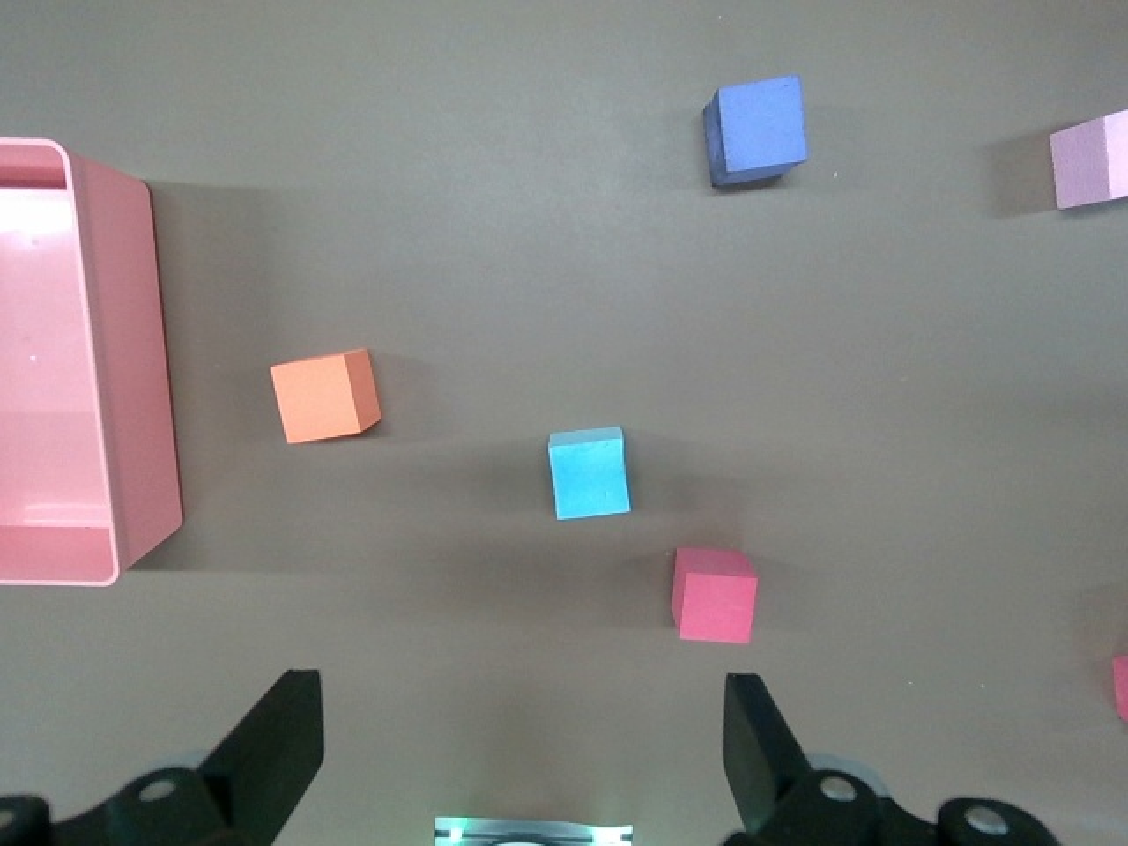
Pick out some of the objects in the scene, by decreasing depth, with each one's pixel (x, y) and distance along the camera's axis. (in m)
- pink plastic bin: [89, 469], 0.605 m
- pink cube: [714, 591], 0.556 m
- blue cube: [587, 467], 0.533 m
- orange cube: [332, 395], 0.527 m
- pink cube: [1090, 159], 0.515 m
- blue cube: [753, 131], 0.487 m

